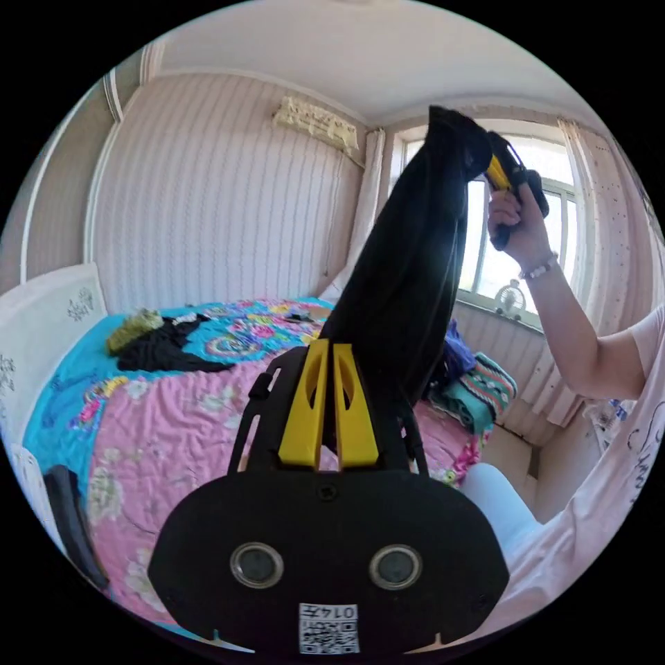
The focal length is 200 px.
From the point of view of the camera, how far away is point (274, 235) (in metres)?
1.946

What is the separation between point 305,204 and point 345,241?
30.61 inches

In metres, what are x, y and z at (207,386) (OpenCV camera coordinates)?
(-0.530, 0.202, 0.680)

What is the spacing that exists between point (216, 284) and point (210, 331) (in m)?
0.865

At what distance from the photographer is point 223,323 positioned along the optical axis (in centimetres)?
134.0

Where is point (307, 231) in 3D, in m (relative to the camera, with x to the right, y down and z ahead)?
(-0.357, -1.304, 2.167)

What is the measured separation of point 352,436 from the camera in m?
0.067

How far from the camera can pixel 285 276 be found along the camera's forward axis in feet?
7.347

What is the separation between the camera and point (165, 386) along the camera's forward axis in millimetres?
606

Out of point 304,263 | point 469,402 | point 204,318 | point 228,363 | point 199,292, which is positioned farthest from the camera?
point 304,263

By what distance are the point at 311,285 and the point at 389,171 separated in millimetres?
1923

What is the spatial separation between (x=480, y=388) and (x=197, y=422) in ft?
3.665

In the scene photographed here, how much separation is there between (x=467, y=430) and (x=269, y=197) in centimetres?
253.2

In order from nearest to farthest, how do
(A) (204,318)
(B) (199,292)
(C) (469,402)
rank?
(C) (469,402), (A) (204,318), (B) (199,292)

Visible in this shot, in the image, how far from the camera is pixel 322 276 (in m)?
2.546

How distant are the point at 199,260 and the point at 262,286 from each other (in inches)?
29.91

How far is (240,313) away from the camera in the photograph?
158.3cm

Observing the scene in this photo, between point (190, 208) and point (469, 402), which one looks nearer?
point (469, 402)

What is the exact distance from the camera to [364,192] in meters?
2.197

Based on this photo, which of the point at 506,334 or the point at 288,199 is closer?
the point at 506,334

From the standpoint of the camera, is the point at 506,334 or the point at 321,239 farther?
the point at 321,239

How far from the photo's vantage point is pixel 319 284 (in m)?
2.565

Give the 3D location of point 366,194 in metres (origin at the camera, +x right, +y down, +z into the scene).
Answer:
(0.397, -1.893, 2.169)
